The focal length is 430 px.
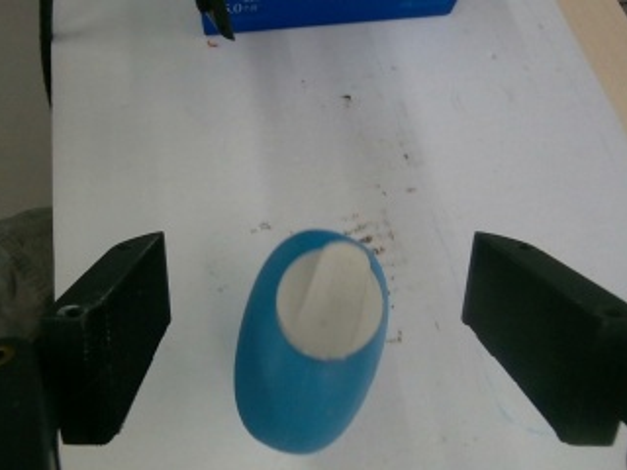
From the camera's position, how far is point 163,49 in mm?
379

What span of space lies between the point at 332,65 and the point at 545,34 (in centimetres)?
22.1

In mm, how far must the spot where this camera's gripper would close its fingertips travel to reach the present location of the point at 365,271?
40

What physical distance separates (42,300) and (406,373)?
1.127ft

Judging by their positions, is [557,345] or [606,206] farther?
[606,206]

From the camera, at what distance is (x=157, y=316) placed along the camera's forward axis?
0.091m

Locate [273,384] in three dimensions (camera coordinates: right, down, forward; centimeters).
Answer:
(-1.4, 5.1, 14.3)

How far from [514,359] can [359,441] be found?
23.3cm

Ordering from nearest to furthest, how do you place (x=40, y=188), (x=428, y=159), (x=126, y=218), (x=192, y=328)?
(x=192, y=328)
(x=126, y=218)
(x=428, y=159)
(x=40, y=188)

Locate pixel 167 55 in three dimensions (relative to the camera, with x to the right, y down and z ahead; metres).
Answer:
(-0.133, -0.164, 0.377)

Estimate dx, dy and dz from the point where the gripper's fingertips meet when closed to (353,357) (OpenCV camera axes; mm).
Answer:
(14, 34, 29)

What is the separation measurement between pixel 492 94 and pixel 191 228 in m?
0.298

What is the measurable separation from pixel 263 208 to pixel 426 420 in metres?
0.195

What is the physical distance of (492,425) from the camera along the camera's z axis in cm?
30.8

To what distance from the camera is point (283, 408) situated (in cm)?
14.5

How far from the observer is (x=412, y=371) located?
0.313 metres

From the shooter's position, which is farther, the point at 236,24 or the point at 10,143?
the point at 10,143

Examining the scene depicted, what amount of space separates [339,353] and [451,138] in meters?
0.296

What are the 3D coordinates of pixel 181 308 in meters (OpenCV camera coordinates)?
(-0.097, 0.054, 0.306)

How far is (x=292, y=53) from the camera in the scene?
1.292 ft

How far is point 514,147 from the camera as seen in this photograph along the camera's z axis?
38.8 centimetres

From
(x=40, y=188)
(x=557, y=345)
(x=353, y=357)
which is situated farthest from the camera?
(x=40, y=188)

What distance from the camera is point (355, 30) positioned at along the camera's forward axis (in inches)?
16.22

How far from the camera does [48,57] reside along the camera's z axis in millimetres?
366

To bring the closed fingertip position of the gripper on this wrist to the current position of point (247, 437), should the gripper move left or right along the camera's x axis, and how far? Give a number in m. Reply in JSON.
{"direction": "left", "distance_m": 0.044}

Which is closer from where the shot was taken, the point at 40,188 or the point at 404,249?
the point at 404,249

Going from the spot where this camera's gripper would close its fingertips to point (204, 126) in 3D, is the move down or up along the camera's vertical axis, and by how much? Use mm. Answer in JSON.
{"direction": "up", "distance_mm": 99}
